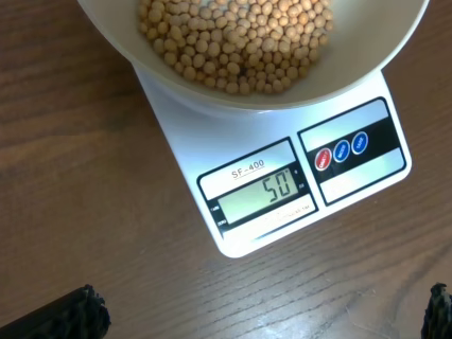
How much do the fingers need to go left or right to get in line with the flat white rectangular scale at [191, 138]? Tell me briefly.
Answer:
Maybe 4.8 cm left.
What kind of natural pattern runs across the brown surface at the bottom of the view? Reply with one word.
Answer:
Grain
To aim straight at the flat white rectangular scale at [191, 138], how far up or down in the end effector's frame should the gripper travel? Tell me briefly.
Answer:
Around 0.6 cm up, I think.
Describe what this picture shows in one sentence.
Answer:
A bowl of small round tan beans sits on a white digital kitchen scale on a dark brown wooden surface, with black gripper tips at the lower corners.
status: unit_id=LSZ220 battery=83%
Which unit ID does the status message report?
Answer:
The status message reports the unit ID LSZ220.
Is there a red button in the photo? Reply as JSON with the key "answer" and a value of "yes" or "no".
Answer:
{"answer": "yes"}
